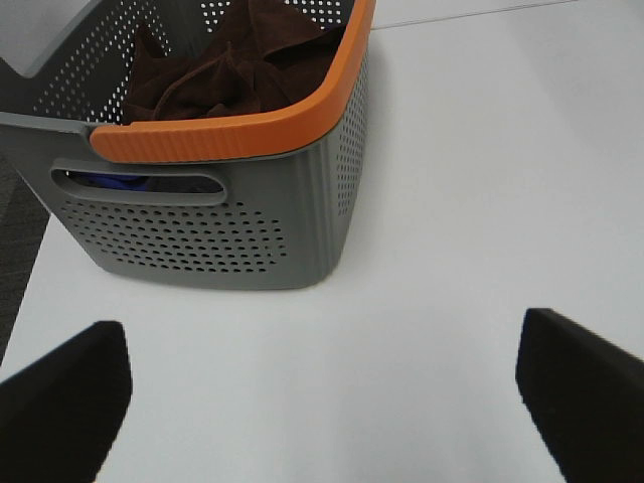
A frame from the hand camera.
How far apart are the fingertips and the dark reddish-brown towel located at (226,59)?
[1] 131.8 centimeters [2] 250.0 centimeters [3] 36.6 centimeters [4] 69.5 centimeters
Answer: 3
